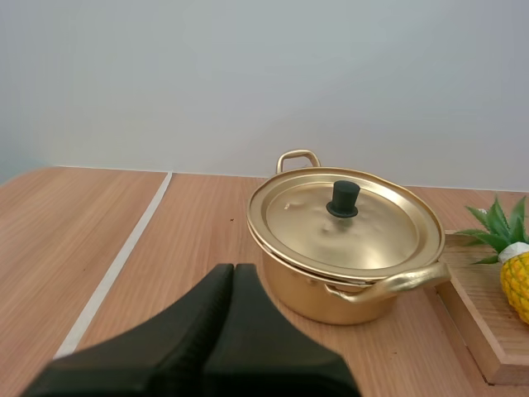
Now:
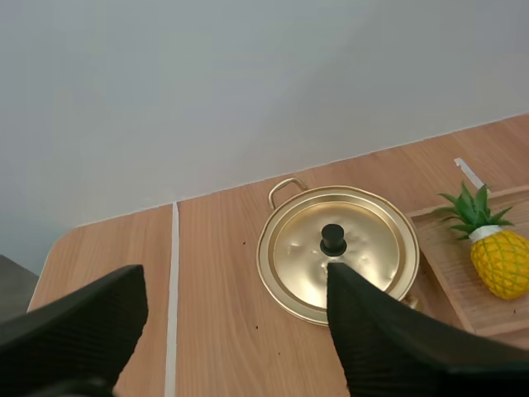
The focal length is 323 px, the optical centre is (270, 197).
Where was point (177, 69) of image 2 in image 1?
[228, 19]
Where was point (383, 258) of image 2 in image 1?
[399, 237]
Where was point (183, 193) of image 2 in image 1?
[180, 167]
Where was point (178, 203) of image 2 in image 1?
[174, 173]
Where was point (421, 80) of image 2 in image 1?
[456, 116]
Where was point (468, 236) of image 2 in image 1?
[497, 257]
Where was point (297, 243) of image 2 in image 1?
[299, 202]
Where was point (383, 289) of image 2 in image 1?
[396, 263]
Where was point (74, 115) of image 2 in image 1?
[113, 32]
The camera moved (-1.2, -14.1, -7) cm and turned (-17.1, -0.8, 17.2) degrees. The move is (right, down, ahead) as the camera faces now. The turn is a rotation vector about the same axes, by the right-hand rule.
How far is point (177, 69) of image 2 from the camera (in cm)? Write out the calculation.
Match in image 1: (228, 19)
Lens distortion: small
With the camera's turn undone = (228, 19) rotated by (17.1, 0.8, -17.2) degrees = (143, -107)
Disparity in y = -107 − 69 = -176 px
Pixels from centre = -107 − 197 = -304 px
Depth = (focal length × move down − pixels from centre × move ahead) ÷ disparity = (323 × (-14.1) − (-304) × (-7)) ÷ (-176) = (-4554.3 − 2128) ÷ (-176) = -6682.3 ÷ (-176) = 38.0 cm
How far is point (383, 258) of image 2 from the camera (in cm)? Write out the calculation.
Match in image 1: (399, 237)
Lens distortion: small
With the camera's turn undone = (399, 237) rotated by (17.1, 0.8, -17.2) degrees = (399, 99)
Disparity in y = 99 − 258 = -159 px
Pixels from centre = 99 − 197 = -98 px
Depth = (focal length × move down − pixels from centre × move ahead) ÷ disparity = (323 × (-14.1) − (-98) × (-7)) ÷ (-159) = (-4554.3 − 686) ÷ (-159) = -5240.3 ÷ (-159) = 33.0 cm
